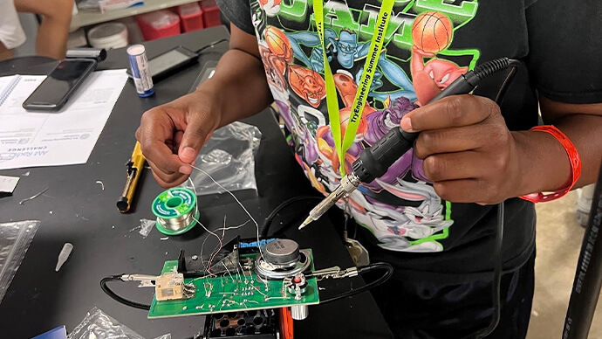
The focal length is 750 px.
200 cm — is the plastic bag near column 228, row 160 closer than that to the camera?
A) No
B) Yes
B
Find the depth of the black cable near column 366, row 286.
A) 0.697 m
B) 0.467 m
A
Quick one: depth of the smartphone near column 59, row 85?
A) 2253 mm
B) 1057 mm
B
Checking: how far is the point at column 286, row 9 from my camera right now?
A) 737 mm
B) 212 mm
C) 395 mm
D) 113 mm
A
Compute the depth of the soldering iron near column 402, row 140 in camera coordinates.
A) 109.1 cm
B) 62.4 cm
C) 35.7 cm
B
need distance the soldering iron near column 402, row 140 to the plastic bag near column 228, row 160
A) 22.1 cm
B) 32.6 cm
B
